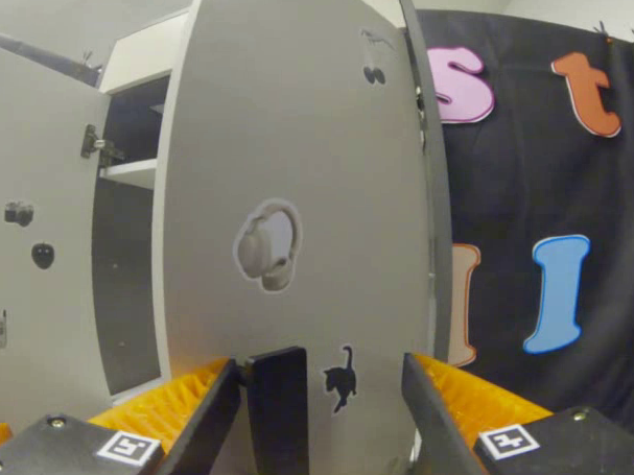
The range from the camera to the surface at (x=290, y=137) is 0.19 m.
From the viewpoint of this photo, the surface at (x=568, y=134) is 0.58 m away.
The z-distance from the camera to the surface at (x=395, y=223) is 0.27 m.
Of the surface at (x=559, y=319) and the surface at (x=423, y=196), the camera is farther from the surface at (x=559, y=319).
In this image, the depth of the surface at (x=587, y=148) is roughly 0.57 m.
The distance between the lens and the surface at (x=472, y=278) is 0.66 m.
From the surface at (x=290, y=137) to the surface at (x=423, y=196) it is 0.17 m.
